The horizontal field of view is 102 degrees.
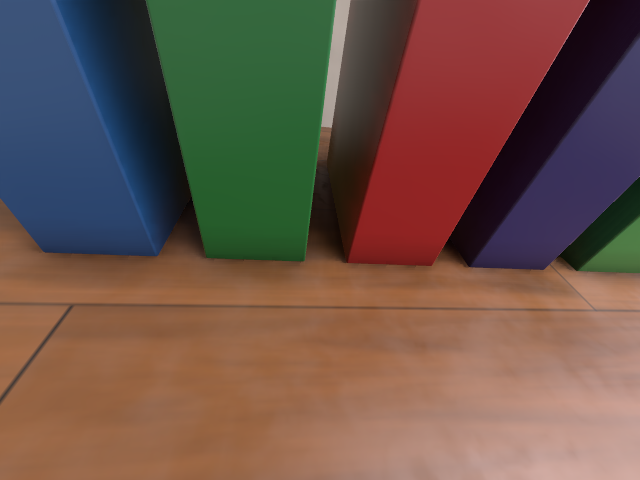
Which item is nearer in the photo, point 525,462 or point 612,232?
point 525,462

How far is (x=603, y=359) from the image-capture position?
0.207 m

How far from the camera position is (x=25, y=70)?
0.444 feet

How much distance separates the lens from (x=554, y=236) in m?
0.246

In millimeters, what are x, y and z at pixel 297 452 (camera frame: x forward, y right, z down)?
(140, -12, 115)

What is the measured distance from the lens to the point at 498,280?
26.0 cm

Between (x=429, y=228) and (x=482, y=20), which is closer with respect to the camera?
(x=482, y=20)

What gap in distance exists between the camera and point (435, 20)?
13.3 cm

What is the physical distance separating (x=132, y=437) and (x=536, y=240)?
342 millimetres

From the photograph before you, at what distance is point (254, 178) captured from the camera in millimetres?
185

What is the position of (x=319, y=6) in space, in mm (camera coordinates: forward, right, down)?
(127, 0, -114)

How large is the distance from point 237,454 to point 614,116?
312mm

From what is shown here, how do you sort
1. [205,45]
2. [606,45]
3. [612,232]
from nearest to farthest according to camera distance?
[205,45] → [606,45] → [612,232]

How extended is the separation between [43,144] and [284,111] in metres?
0.151

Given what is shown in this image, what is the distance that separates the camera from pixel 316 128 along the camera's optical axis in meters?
0.165

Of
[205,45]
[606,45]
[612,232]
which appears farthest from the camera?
[612,232]

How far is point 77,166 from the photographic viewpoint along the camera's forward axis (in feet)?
0.559

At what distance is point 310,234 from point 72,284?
0.201 m

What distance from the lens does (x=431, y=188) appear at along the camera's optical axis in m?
0.201

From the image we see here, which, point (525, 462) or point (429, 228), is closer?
point (525, 462)

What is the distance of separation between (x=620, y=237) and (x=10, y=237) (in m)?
0.564

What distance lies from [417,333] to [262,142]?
182 mm

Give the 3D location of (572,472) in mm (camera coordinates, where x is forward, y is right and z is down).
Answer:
(148, 145, 133)
